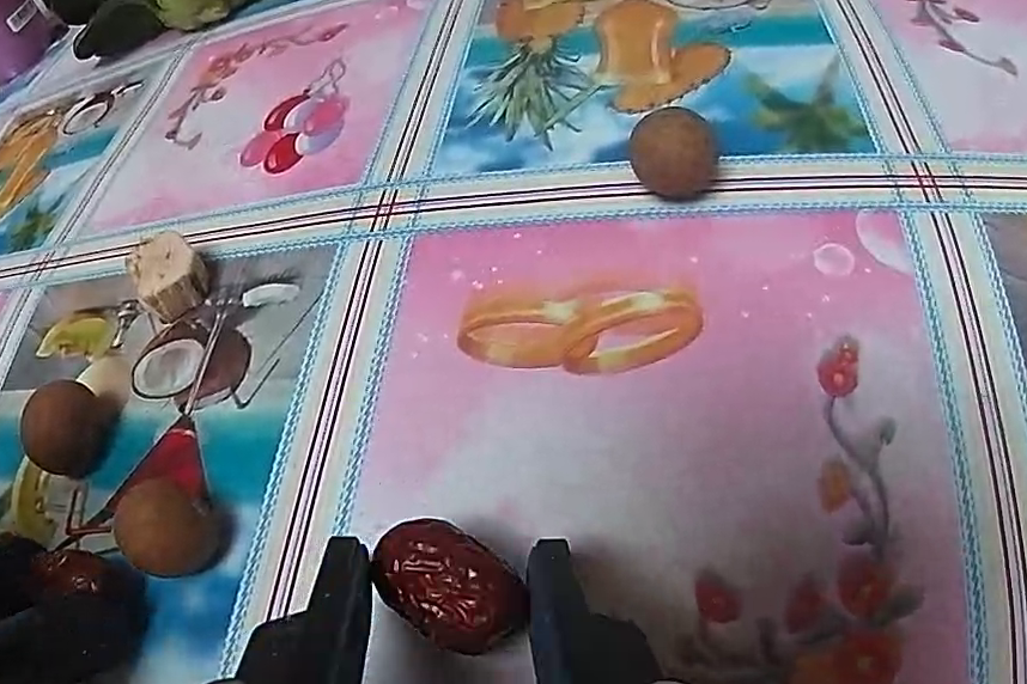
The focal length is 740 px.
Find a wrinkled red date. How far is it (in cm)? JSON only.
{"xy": [432, 572], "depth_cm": 11.6}
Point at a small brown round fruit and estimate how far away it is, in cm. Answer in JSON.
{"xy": [672, 145], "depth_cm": 15.7}
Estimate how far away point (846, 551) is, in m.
0.115
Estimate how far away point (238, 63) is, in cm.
29.2
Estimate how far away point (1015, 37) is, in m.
0.171
